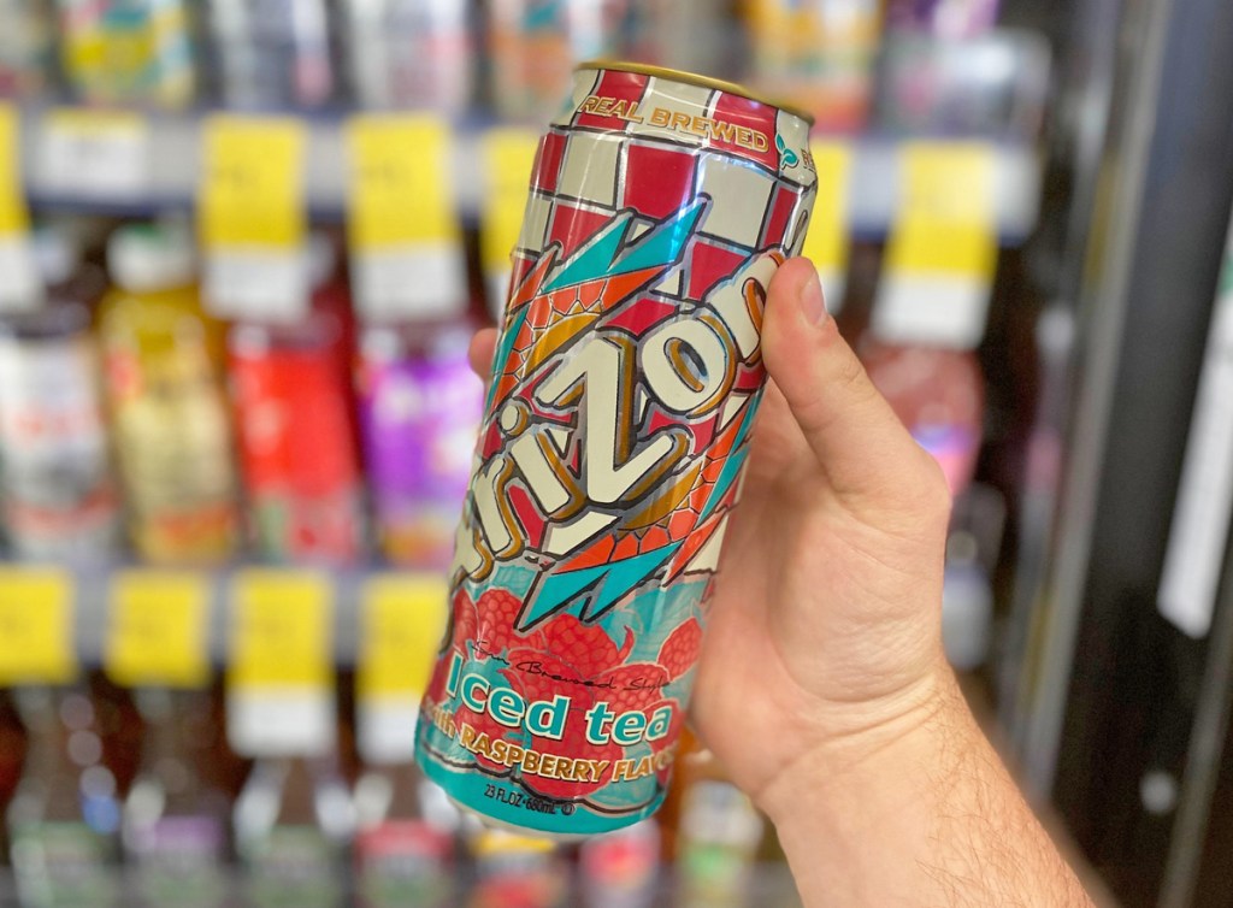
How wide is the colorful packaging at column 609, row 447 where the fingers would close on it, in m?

0.065 metres

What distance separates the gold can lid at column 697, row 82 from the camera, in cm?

37.2 centimetres

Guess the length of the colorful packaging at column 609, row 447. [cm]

19.0 centimetres

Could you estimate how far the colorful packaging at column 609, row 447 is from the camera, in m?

0.377 metres

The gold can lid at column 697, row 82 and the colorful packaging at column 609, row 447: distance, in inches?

3.6 inches

